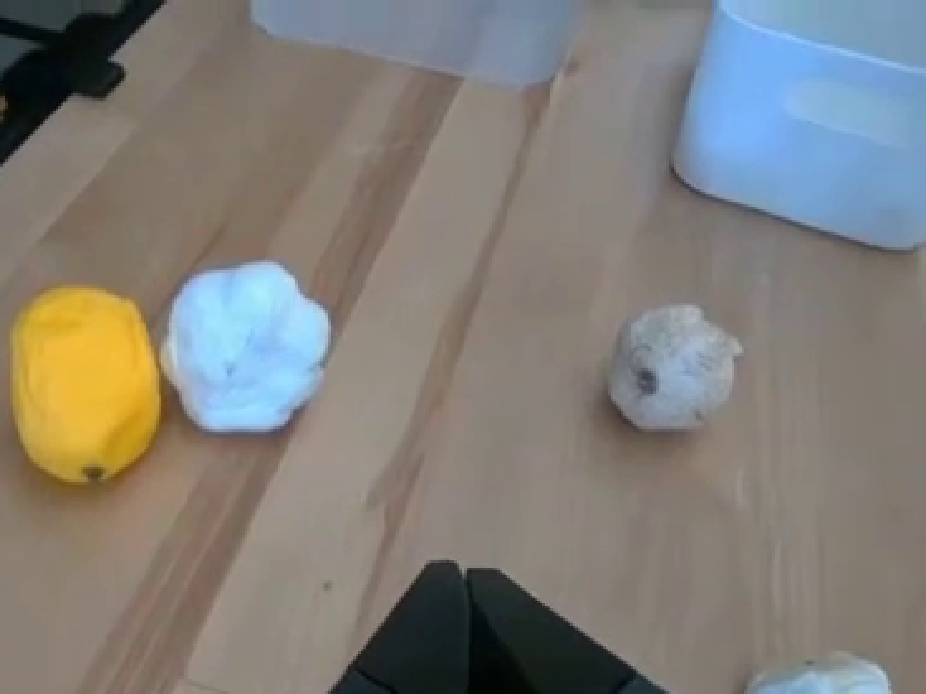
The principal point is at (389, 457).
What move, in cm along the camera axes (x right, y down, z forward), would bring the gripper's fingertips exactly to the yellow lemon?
[-10.5, -3.7, 14.3]

